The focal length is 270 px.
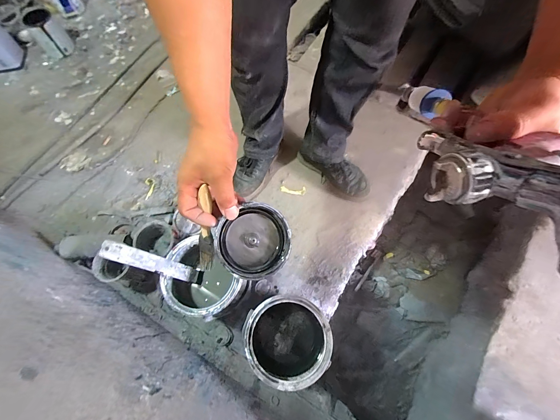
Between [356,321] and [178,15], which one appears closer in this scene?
[178,15]

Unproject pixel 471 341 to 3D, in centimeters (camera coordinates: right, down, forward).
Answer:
(52.6, 36.3, 74.3)

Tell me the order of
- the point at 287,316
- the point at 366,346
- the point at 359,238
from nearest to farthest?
the point at 287,316, the point at 359,238, the point at 366,346

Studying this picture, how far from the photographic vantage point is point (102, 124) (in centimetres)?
93.5

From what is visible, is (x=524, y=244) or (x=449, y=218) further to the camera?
(x=449, y=218)

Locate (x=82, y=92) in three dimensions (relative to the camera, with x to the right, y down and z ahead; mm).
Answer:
(-751, -447, 1006)

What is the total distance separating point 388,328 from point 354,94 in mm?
746

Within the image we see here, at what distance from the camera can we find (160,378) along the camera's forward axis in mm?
429

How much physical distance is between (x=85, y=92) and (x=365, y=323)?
1323 mm

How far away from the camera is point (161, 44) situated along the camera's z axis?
109.1cm

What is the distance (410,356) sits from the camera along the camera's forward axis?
869mm

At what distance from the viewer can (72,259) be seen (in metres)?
0.711

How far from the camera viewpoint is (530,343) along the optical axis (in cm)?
69.5

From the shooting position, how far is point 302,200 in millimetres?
817

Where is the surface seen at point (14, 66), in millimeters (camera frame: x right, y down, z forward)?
(-1075, -579, 1063)

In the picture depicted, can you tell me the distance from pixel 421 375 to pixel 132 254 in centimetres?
87.6

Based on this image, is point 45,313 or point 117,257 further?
point 117,257

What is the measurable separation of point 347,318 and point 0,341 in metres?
0.856

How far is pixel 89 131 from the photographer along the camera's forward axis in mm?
917

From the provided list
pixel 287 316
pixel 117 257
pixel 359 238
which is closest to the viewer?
pixel 117 257

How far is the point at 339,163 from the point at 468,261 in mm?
634

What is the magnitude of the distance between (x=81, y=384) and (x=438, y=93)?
1.860 ft

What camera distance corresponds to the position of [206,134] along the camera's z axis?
304 millimetres
